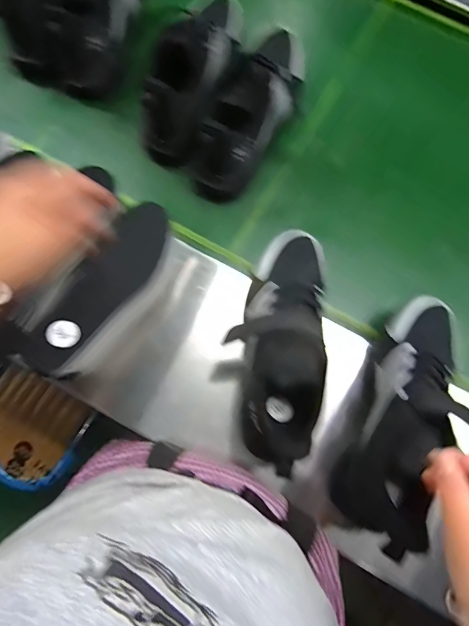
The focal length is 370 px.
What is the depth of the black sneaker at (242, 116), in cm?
50.7
